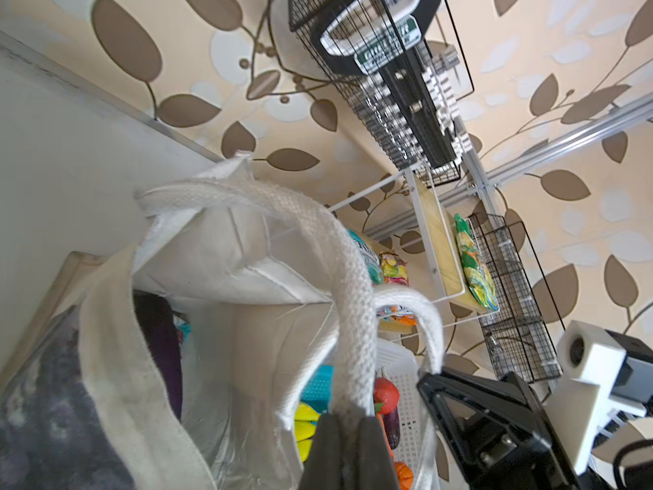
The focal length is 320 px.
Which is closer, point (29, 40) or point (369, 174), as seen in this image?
point (29, 40)

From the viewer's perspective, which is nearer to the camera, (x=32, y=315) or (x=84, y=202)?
(x=32, y=315)

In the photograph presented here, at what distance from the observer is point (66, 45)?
47.4 cm

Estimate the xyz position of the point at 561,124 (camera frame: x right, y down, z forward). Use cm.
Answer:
(56.5, -26.9, 72.7)

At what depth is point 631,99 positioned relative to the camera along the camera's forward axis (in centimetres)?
67.9

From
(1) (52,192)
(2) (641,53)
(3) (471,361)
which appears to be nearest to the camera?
(1) (52,192)

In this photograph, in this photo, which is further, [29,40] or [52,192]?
[29,40]

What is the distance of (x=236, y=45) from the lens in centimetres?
49.7

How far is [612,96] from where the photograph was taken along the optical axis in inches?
26.20

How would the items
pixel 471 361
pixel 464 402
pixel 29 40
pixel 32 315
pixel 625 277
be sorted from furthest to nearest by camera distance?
pixel 471 361
pixel 625 277
pixel 29 40
pixel 32 315
pixel 464 402

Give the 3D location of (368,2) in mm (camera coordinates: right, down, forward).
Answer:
(41, -214, 304)

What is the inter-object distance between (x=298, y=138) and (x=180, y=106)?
0.705 feet

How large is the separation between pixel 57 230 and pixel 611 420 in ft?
1.834

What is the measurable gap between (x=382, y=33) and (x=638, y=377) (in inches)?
13.58

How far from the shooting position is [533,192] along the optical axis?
805 millimetres

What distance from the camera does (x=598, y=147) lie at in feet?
2.410

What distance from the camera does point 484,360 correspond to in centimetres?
78.1

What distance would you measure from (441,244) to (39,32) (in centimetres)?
61.4

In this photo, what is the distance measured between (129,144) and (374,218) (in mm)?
662

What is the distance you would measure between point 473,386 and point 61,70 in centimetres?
63.3

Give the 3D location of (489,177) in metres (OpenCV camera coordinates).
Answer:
(0.455, -0.175, 0.857)

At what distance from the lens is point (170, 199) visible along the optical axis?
15.5 cm

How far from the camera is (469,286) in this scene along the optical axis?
556 mm
